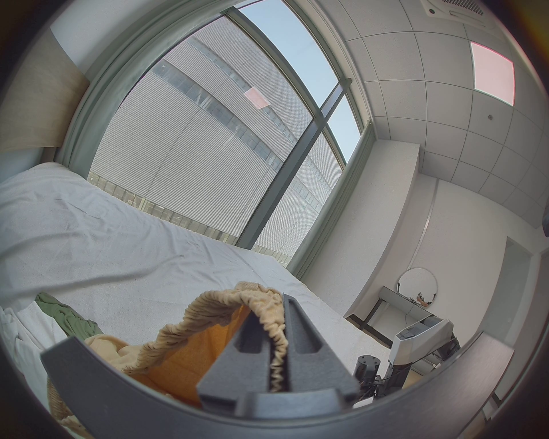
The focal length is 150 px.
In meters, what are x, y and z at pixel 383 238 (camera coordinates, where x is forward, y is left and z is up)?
(1.605, -1.385, -0.239)

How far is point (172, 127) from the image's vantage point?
0.776m

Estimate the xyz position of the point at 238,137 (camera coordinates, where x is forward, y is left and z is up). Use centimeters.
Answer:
(110.1, 29.0, 68.1)

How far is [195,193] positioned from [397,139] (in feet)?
9.823

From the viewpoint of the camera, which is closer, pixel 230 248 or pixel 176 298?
pixel 176 298

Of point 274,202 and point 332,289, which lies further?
point 332,289

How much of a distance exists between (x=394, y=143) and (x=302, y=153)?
1926mm

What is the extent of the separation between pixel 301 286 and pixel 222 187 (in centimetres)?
105.8

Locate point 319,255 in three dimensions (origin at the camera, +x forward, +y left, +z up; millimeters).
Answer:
(2017, -643, -510)

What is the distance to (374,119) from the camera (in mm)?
1795

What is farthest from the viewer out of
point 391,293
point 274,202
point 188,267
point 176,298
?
point 391,293

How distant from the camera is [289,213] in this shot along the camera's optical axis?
1.623 m

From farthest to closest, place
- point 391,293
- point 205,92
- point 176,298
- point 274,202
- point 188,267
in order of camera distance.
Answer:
point 391,293 → point 274,202 → point 205,92 → point 188,267 → point 176,298

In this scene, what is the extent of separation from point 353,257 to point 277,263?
1027 mm

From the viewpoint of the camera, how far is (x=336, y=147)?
1.803 meters

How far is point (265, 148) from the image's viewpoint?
4.215 ft

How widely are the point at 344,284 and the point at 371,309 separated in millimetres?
924

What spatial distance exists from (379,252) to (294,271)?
1.100 m

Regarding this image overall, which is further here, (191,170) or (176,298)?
(191,170)

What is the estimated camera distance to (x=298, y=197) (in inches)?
64.34

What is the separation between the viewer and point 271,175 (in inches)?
56.62

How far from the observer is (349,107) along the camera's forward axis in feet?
5.758

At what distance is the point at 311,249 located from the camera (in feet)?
6.059
